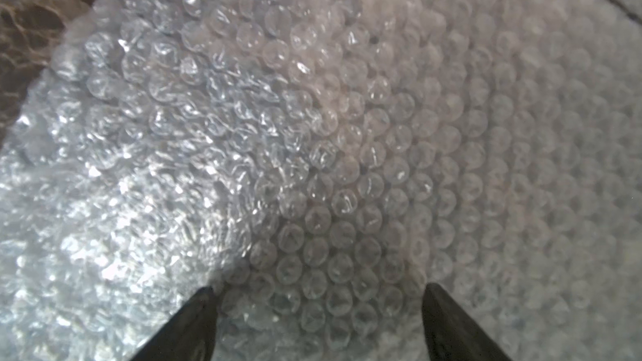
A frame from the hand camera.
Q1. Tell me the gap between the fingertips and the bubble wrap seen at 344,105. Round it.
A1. My estimate: 6 centimetres.

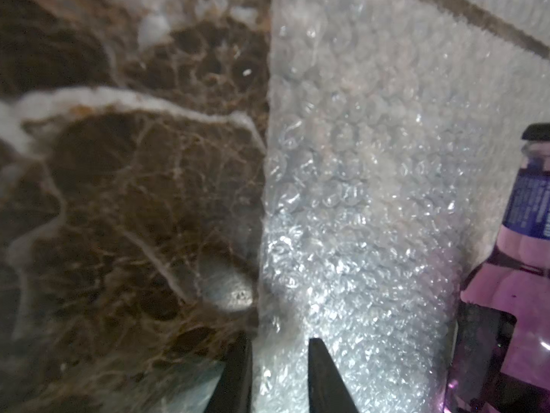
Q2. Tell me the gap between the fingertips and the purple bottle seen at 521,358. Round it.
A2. My estimate: 12 centimetres.

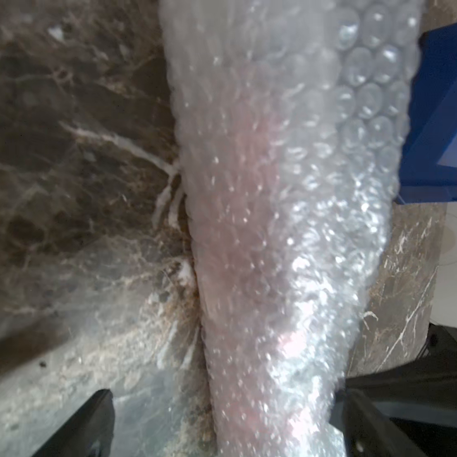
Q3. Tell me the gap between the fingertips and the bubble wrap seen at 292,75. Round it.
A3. My estimate: 10 centimetres.

